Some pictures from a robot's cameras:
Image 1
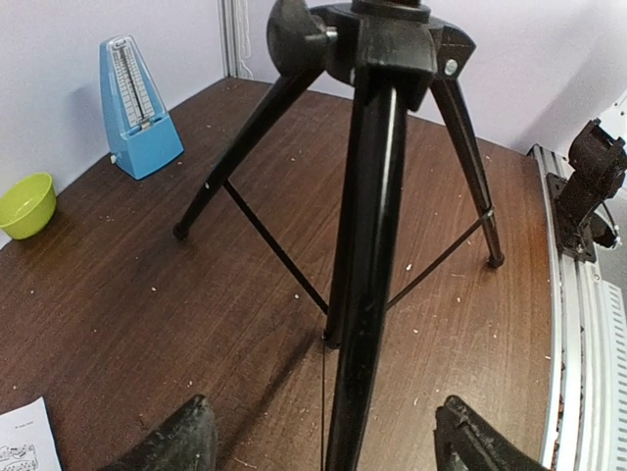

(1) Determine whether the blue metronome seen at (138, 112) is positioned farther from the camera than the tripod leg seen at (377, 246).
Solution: Yes.
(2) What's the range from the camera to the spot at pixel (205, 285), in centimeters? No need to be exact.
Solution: 32 centimeters.
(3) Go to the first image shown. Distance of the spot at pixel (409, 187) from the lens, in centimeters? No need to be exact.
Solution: 44 centimeters.
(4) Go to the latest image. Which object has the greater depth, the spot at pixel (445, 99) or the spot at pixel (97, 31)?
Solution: The spot at pixel (97, 31).
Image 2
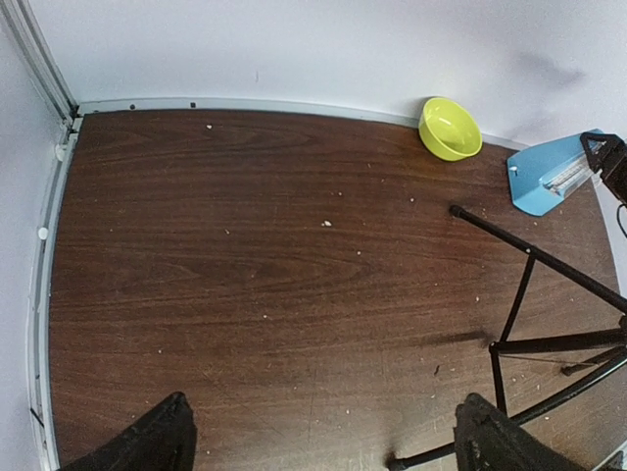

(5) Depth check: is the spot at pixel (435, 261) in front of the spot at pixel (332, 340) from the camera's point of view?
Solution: No.
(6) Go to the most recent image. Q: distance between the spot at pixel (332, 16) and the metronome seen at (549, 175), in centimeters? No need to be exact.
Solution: 42 centimeters.
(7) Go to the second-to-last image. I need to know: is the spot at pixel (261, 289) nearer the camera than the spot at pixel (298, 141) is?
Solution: Yes.
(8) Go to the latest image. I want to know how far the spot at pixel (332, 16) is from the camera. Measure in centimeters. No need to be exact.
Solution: 34 centimeters.
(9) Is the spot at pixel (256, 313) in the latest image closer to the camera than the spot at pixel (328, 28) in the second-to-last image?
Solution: No.
